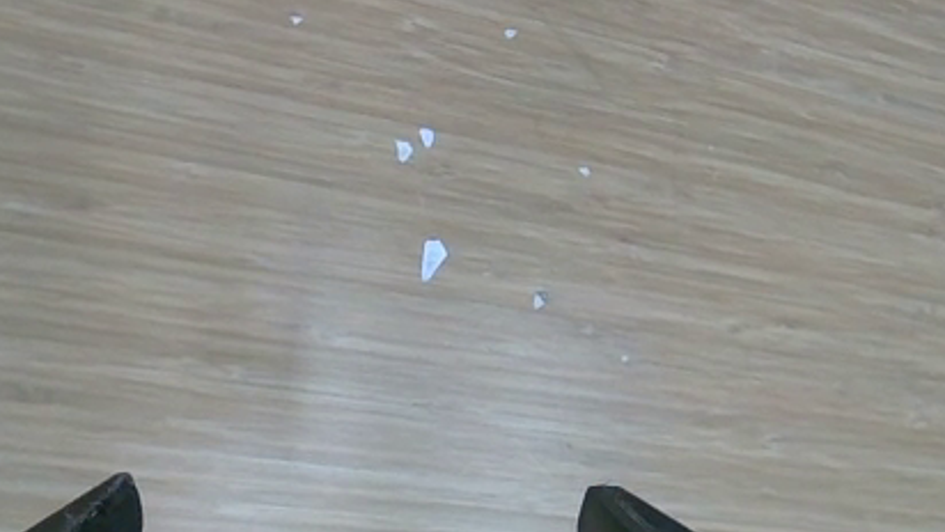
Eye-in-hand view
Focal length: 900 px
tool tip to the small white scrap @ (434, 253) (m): 0.208
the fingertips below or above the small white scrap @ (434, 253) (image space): below
